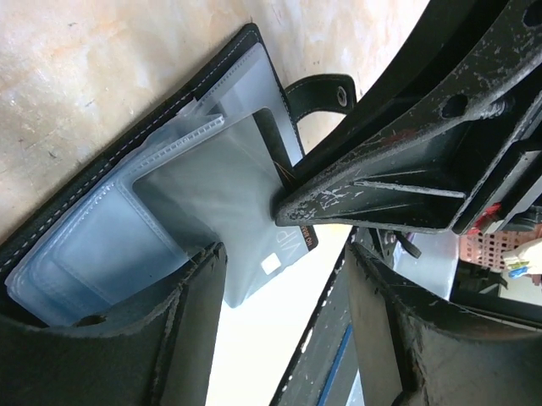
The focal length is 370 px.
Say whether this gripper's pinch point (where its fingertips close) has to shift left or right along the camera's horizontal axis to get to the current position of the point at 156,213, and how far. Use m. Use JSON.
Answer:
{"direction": "left", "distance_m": 0.046}

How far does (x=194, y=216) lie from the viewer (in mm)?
140

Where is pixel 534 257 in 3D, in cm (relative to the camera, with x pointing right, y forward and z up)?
(52.3, 70.0, -10.9)

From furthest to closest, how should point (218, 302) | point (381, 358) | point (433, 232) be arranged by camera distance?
1. point (433, 232)
2. point (218, 302)
3. point (381, 358)

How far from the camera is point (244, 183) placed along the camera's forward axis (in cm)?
14.6

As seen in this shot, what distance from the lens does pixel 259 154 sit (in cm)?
14.0

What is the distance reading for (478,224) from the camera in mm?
160

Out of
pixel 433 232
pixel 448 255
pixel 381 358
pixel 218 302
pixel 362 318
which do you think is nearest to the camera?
pixel 381 358

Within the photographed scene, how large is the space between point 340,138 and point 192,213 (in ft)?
0.215

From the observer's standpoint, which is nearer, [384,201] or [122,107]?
[122,107]

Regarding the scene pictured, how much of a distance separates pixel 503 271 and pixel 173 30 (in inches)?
35.72

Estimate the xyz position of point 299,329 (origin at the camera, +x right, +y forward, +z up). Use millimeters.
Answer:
(20, 251, -87)

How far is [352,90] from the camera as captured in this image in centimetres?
17.5

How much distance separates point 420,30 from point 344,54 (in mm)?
127

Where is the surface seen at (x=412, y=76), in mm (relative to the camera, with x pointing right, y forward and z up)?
(54, 138, 49)

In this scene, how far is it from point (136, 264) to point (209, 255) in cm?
2.6

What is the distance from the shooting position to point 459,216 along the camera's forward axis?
0.508 ft

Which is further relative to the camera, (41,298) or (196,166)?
(196,166)

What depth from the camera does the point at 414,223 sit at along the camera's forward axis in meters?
0.162

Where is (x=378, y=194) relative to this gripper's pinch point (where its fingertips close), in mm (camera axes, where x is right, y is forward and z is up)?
(41, 9, 23)

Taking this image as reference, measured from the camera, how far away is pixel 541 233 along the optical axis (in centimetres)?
68.3

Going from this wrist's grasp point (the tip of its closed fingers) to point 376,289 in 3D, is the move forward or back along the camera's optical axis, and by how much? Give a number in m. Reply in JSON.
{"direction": "back", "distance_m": 0.053}

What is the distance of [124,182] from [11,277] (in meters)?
0.041

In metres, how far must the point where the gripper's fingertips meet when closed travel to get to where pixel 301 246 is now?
0.038

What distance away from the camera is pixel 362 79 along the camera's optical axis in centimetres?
29.3

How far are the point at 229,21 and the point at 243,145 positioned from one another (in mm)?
65
